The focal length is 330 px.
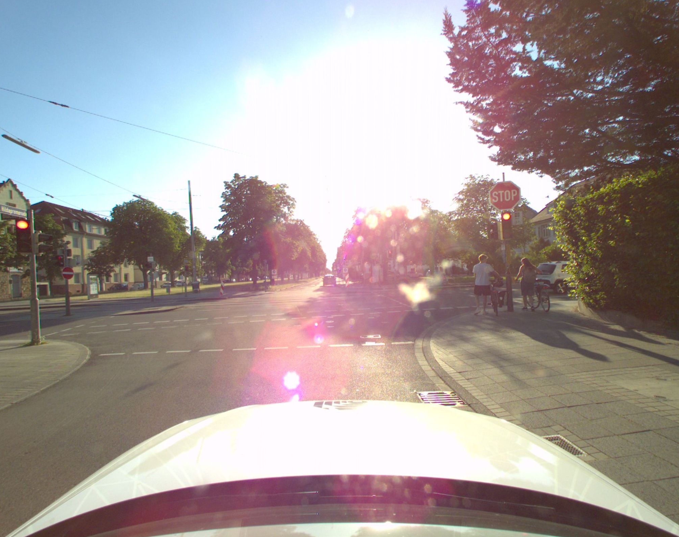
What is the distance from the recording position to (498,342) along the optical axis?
21.0ft

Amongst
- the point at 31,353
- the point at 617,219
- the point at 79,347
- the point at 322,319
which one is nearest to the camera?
the point at 617,219

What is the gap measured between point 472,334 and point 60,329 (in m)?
13.4

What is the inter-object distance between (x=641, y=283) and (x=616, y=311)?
46.5 inches

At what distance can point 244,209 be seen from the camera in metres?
36.8

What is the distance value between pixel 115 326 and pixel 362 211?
119ft

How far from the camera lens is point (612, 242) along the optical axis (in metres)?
6.65

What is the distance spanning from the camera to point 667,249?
19.0 ft

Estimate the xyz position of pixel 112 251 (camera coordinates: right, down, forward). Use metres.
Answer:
(-38.55, -2.83, 55.37)

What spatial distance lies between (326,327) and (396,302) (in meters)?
6.74

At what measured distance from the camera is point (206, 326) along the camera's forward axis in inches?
409

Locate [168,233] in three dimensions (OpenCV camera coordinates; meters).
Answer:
(-30.13, -6.00, 57.38)

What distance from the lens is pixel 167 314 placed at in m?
14.4

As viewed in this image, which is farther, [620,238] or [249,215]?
[249,215]

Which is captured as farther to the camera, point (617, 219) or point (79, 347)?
point (79, 347)

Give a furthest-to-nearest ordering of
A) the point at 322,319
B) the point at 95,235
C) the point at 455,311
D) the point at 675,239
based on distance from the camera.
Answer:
1. the point at 95,235
2. the point at 455,311
3. the point at 322,319
4. the point at 675,239

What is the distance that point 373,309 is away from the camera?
13019 millimetres

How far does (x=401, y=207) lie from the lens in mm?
34240

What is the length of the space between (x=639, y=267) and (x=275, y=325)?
8.75 m

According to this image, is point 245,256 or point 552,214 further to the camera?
point 245,256

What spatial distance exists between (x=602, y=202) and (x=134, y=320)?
49.4ft

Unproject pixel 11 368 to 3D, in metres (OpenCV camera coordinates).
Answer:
(-5.79, 1.73, 5.68)

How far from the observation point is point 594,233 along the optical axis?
7.24 metres
